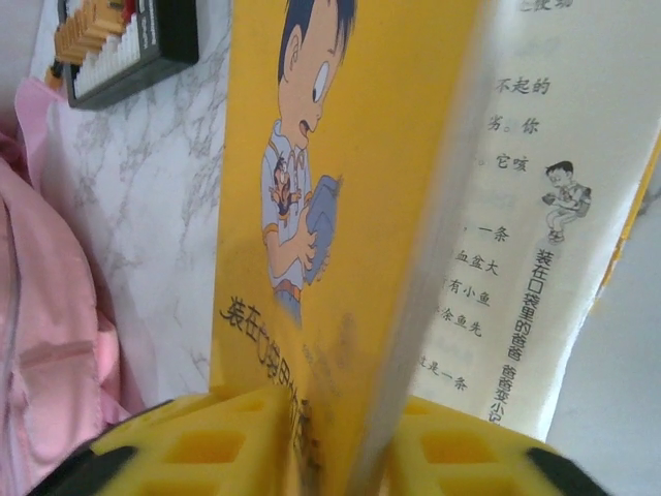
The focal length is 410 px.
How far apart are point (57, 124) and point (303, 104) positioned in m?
0.354

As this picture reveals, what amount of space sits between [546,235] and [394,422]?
0.193 ft

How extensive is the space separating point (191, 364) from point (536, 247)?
0.198m

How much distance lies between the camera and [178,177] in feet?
0.719

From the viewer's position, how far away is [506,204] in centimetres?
10.2

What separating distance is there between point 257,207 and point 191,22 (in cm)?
10.6

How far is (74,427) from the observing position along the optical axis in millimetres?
265

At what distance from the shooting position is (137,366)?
29.3 centimetres

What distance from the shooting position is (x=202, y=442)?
70 mm

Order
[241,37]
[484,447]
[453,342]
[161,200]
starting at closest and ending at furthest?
[484,447], [453,342], [241,37], [161,200]

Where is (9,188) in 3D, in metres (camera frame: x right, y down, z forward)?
(-0.264, -0.052, 0.331)

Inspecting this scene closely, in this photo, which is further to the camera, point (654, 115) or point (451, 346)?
point (451, 346)

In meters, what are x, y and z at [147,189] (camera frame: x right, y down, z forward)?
(-0.112, -0.038, 0.247)

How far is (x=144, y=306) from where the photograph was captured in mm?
273

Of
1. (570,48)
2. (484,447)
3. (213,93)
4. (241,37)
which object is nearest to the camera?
(484,447)

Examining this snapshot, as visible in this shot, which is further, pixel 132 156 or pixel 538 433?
pixel 132 156

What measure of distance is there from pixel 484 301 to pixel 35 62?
469 millimetres

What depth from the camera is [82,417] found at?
26.8cm

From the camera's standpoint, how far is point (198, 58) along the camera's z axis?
191mm

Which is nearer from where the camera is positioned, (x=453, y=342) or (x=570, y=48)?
(x=570, y=48)

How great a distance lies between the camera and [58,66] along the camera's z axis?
1.059ft

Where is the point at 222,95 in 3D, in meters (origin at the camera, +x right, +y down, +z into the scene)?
(-0.048, -0.070, 0.181)

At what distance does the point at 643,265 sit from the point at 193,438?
0.095 m
